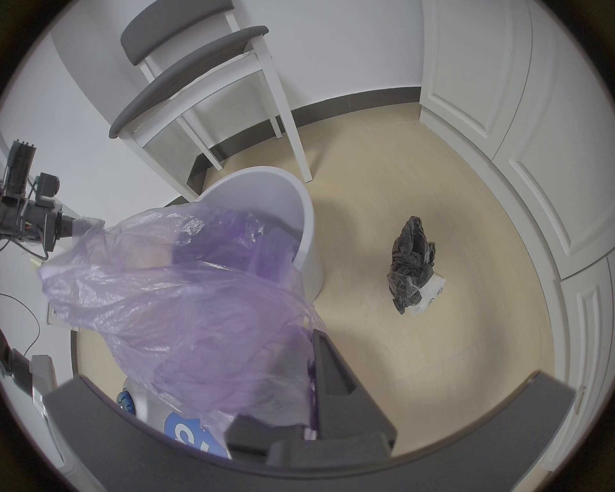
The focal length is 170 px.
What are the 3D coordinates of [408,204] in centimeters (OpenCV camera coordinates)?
(28.3, -11.8, 40.8)

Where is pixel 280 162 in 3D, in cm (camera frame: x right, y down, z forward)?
(-10.6, -33.5, 61.1)

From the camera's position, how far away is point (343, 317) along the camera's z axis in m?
0.34

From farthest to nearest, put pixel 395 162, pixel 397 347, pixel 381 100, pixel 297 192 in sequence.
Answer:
pixel 381 100, pixel 395 162, pixel 397 347, pixel 297 192

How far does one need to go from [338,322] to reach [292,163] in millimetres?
556

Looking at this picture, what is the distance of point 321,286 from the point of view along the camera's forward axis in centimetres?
36.6

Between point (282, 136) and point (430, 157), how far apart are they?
25.29 inches

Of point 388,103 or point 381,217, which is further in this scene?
point 388,103

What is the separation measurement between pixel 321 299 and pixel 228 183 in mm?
302

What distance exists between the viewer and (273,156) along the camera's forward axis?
64.1 cm

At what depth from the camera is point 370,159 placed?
509mm

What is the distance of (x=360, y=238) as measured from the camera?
403 mm

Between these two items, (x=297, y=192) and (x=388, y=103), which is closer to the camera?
(x=297, y=192)

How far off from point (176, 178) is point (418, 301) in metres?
0.62

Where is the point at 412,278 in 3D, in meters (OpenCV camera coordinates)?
(0.169, 0.051, 0.236)

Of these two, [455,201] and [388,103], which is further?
[388,103]

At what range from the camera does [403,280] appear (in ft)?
0.79

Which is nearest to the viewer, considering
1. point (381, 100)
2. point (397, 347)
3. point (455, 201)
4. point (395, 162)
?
point (397, 347)

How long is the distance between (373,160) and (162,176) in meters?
0.63

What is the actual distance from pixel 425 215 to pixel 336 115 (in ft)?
2.15

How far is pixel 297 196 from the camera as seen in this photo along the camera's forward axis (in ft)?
0.67

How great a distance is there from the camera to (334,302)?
35.7cm

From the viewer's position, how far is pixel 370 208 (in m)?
0.43
